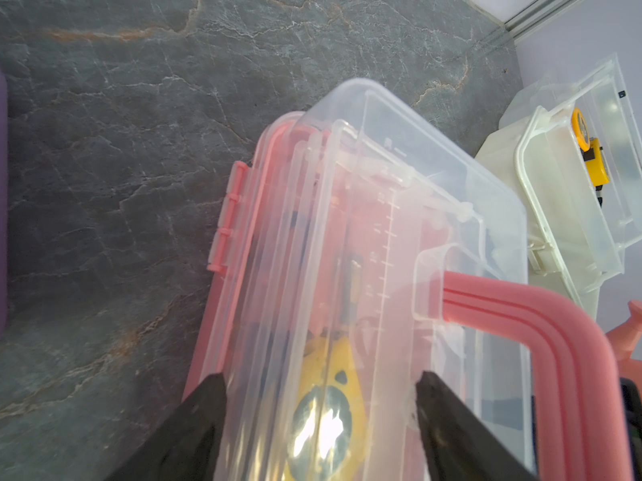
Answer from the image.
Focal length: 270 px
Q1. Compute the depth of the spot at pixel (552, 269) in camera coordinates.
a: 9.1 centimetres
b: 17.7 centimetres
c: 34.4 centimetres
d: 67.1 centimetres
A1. c

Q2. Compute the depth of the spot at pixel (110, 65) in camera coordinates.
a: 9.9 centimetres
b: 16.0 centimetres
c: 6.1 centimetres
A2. b

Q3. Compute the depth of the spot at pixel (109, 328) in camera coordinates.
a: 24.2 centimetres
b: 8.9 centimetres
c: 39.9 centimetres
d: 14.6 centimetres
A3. d

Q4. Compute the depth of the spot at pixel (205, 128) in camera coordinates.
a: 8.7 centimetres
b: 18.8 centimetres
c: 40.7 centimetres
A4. b

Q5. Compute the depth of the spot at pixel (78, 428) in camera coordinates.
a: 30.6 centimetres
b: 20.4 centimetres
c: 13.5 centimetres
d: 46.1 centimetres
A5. c

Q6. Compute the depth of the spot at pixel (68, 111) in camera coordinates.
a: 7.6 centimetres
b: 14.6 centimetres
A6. b

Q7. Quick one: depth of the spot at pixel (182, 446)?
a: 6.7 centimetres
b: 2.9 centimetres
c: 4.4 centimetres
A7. a

